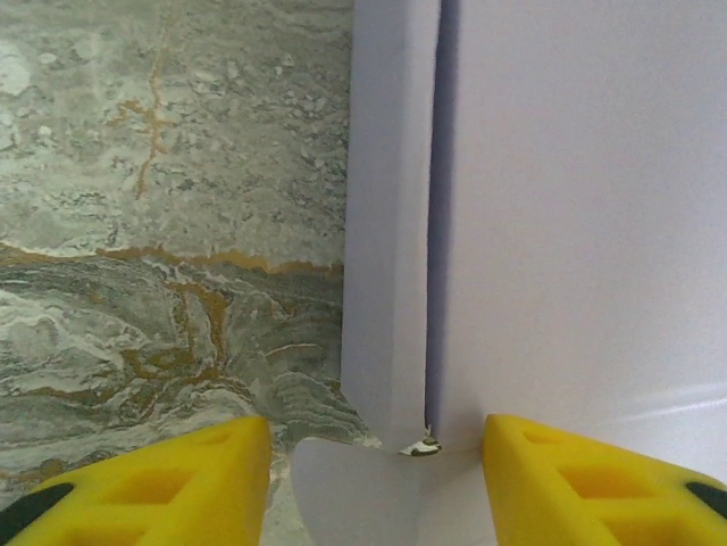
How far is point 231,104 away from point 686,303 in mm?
126

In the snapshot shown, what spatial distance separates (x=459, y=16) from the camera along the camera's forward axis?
0.266ft

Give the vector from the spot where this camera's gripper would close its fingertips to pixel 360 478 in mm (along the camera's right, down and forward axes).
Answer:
(-4, 24, 35)

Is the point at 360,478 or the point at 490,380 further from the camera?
the point at 360,478

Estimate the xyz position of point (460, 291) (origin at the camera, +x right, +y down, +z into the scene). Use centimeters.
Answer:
(1.8, 0.4, 8.8)

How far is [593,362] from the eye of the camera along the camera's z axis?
0.340 ft

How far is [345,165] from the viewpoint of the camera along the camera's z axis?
4.66 inches

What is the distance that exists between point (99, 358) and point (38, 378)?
1.2 centimetres

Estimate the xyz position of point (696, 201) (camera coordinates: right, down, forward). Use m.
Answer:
(0.085, -0.019, 0.114)

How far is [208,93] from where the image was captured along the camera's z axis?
0.336 feet

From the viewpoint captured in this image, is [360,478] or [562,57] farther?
[360,478]

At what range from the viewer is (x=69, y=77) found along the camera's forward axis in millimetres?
91

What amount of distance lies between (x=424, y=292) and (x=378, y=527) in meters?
0.087

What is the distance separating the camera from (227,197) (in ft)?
0.350

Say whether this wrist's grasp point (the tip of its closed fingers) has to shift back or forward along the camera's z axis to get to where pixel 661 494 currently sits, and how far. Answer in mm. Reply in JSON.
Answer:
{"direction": "back", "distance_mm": 33}

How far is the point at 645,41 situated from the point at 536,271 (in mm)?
60

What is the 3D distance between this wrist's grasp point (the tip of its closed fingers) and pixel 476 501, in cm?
3.0

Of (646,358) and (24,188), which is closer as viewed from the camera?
(24,188)

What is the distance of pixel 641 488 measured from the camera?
0.063 meters

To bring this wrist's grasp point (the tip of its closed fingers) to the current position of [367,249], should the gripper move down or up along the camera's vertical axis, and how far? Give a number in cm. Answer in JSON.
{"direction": "up", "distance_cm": 4.0}

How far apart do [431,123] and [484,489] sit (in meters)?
0.079

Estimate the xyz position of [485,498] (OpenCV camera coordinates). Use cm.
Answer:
(2.6, 5.1, 10.0)

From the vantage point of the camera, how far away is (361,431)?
129mm

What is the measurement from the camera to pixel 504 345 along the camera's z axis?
93 mm

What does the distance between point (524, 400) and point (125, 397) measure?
3.54 inches
